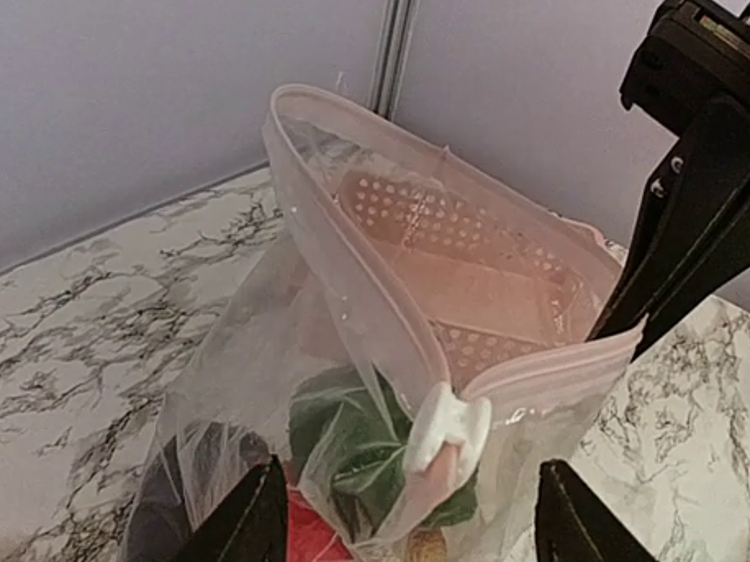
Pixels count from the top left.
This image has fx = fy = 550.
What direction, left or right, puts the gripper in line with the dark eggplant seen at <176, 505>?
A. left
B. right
A

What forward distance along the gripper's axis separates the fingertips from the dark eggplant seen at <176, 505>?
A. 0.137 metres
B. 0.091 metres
A

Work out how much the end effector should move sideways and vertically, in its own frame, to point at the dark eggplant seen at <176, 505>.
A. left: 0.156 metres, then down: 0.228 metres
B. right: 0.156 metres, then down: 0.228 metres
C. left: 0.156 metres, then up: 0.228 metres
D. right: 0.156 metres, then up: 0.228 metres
A

